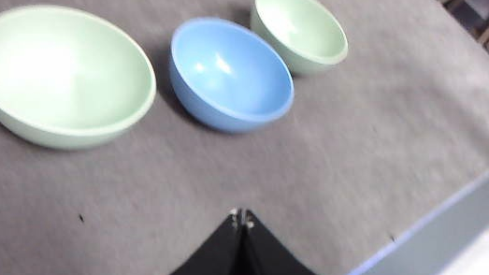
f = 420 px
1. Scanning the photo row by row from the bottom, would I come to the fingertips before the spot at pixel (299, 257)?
no
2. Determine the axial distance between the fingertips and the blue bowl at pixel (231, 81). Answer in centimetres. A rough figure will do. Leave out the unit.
37
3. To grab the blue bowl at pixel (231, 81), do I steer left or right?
left
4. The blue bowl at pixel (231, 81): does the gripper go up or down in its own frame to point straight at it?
down
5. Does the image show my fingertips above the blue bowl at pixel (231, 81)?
no
